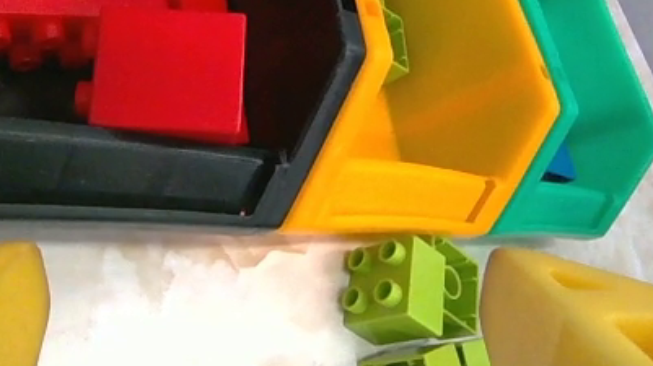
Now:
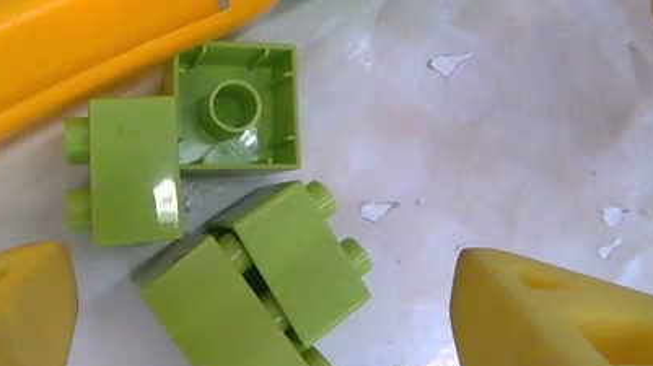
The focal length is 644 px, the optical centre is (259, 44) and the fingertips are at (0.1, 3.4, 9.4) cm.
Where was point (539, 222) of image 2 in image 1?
out of view
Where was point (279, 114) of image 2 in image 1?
[467, 299]
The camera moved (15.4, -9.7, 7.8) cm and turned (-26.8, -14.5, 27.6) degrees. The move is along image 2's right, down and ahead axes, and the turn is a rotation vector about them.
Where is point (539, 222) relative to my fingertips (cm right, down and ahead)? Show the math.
In image 1: out of view, so can't triangulate
Depth ≈ 19.6 cm
Right of the camera = (x − centre x) × depth ÷ focal length = (539 − 259) × 19.6 ÷ 644 = 8.5 cm
Down from the camera = (y − centre y) × depth ÷ focal length = (222 − 44) × 19.6 ÷ 644 = 5.4 cm
Offset = (right, down, depth) − fingertips = (8.5, 5.4, 19.6) − (0.1, 3.4, 9.4) = (8.4, 2.0, 10.2) cm
If I closed now, would that point be between the fingertips? no
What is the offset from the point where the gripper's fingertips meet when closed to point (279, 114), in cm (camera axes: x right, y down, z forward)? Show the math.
In image 1: (467, 299)
Lens distortion: small
Without the rotation = (467, 299) rotated by (26.8, 14.5, -27.6) degrees = (687, -171)
Parallax in x = 687 − 279 = 408 px
Pixels from centre = 687 − 259 = 428 px
Depth = (focal length × move right − pixels from centre × move ahead) ÷ parallax = (644 × 15.4 − 428 × 7.8) ÷ 408 = (9917.6 − 3338.4) ÷ 408 = 6579.2 ÷ 408 = 16.1 cm
Right of the camera = (x − centre x) × depth ÷ focal length = (279 − 259) × 16.1 ÷ 644 = 0.5 cm
Down from the camera = (y − centre y) × depth ÷ focal length = (114 − 44) × 16.1 ÷ 644 = 1.8 cm
Offset = (right, down, depth) − fingertips = (0.5, 1.8, 16.1) − (0.1, 3.4, 9.4) = (0.4, -1.6, 6.7) cm
If I closed now, would that point be between the fingertips? no
